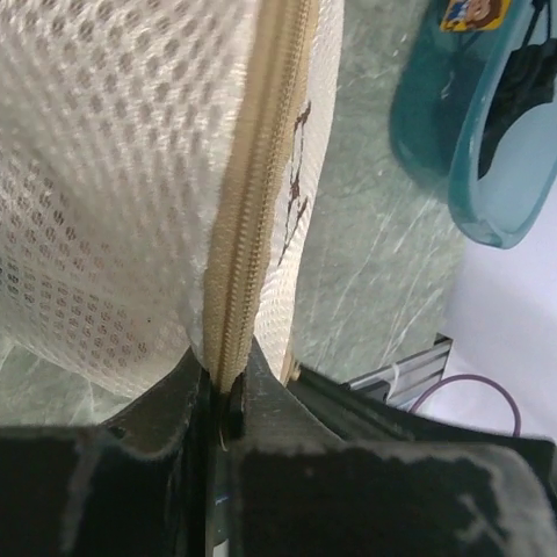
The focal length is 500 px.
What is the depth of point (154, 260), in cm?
11.4
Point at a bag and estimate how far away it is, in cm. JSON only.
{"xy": [56, 151], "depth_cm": 11.1}
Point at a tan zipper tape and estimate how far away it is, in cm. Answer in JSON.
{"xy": [275, 52], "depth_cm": 8.6}
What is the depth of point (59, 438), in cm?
3.4
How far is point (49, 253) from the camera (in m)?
0.127
